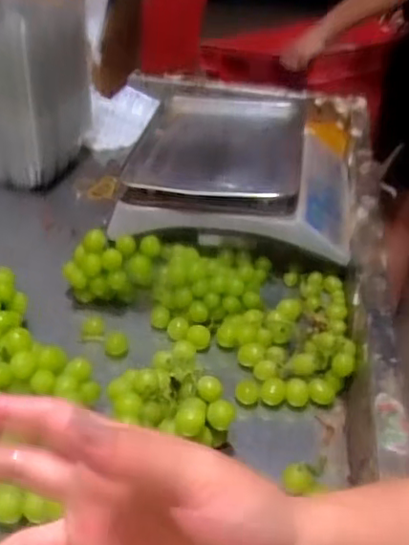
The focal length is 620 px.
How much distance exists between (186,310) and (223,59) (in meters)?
0.91

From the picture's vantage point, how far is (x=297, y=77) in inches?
57.46

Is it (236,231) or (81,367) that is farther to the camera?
(236,231)

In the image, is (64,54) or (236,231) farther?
(64,54)

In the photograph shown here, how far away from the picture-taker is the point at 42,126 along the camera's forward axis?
3.110 feet

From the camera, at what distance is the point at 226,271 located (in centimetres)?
75.8

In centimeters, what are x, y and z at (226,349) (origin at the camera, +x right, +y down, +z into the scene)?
(2.5, 9.0, 72.2)

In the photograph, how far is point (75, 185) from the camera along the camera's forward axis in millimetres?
1012

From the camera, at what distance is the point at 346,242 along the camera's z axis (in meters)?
0.84

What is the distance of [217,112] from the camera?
996mm

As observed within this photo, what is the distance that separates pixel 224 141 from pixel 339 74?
1.864 ft

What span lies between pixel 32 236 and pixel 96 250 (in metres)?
0.23

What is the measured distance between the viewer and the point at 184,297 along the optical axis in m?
0.75

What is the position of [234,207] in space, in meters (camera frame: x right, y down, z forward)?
(0.038, -0.082, 0.802)

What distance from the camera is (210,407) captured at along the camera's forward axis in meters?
0.58

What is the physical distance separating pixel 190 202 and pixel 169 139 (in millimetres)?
187

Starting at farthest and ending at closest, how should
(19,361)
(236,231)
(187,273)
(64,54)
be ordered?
(64,54) > (236,231) > (187,273) > (19,361)

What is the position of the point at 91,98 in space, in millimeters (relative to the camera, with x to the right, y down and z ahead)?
(-217, -332, 1202)

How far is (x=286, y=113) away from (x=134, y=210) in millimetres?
309

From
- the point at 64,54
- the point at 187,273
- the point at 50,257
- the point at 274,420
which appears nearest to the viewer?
the point at 274,420

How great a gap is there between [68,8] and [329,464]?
803 millimetres

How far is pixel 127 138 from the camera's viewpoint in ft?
3.83

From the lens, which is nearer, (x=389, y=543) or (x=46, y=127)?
(x=389, y=543)
